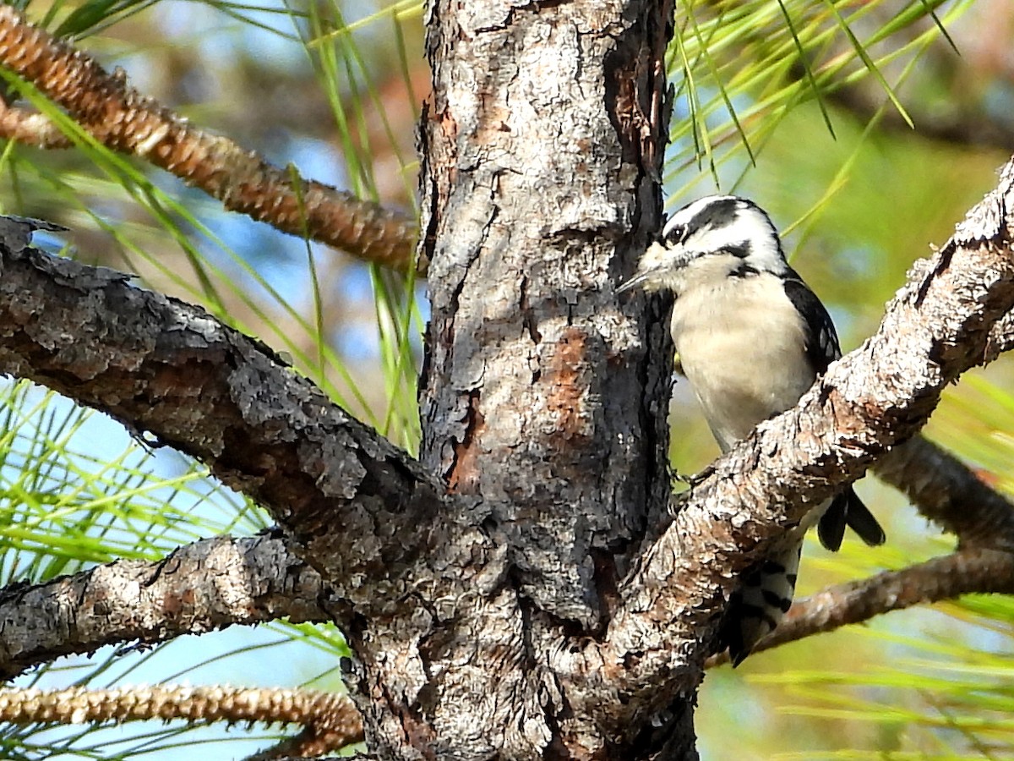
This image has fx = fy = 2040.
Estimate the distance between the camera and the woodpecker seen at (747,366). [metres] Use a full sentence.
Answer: The camera sees the woodpecker seen at (747,366) at a depth of 0.609 m.
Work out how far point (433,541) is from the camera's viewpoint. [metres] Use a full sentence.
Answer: Looking through the camera, point (433,541) is about 0.452 m away.
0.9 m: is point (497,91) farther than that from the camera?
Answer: no
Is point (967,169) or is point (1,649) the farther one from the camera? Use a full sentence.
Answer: Of point (967,169) and point (1,649), the one with the larger depth is point (967,169).
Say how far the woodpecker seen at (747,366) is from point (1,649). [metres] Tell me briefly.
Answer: Straight-line distance, the woodpecker seen at (747,366) to point (1,649): 0.242 m.
